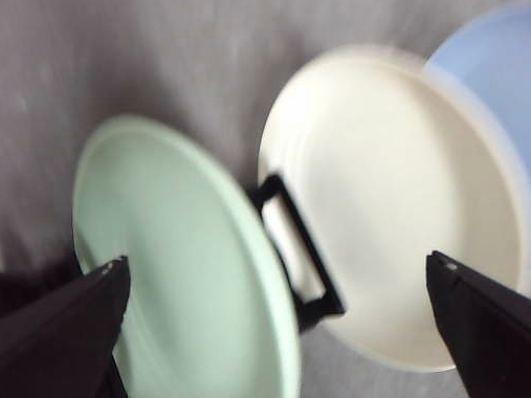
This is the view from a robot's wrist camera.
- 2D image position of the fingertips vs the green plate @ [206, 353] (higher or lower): higher
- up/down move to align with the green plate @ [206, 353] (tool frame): down 0.114 meters
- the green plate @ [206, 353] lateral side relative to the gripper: left
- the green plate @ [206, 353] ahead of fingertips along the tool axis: 0.097 meters
